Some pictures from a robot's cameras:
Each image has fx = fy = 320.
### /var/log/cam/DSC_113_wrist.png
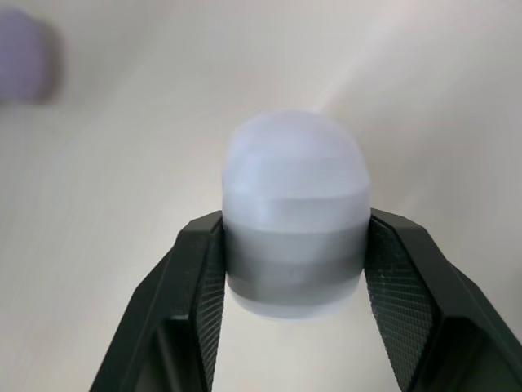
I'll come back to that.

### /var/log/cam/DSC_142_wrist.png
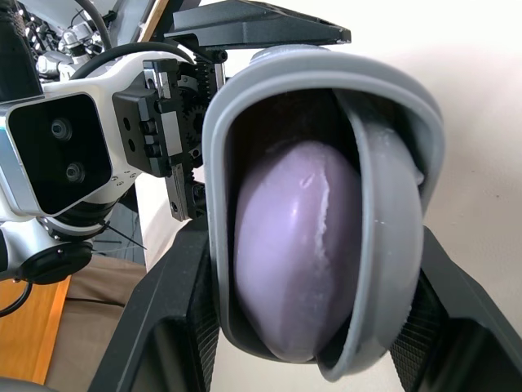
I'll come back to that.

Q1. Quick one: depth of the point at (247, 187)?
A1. Somewhere near 0.063m.

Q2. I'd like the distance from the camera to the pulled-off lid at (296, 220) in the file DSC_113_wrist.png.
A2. Close to 0.076m.

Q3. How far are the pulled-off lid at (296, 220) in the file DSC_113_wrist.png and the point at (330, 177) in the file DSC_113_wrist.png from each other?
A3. 0.014m or so.

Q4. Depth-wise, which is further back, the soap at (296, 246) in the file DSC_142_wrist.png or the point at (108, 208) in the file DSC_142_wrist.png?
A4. The point at (108, 208) in the file DSC_142_wrist.png, by depth.

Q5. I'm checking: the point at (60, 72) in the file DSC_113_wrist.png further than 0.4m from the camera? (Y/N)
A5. N.

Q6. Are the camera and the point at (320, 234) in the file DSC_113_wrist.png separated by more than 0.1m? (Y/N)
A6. N.

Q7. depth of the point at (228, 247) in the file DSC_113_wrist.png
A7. Close to 0.085m.

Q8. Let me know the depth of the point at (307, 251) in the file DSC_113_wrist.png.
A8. About 0.078m.

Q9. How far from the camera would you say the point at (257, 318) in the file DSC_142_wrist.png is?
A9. Depth: 0.061m.

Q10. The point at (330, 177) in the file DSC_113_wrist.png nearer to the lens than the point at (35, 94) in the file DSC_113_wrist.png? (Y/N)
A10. Y.

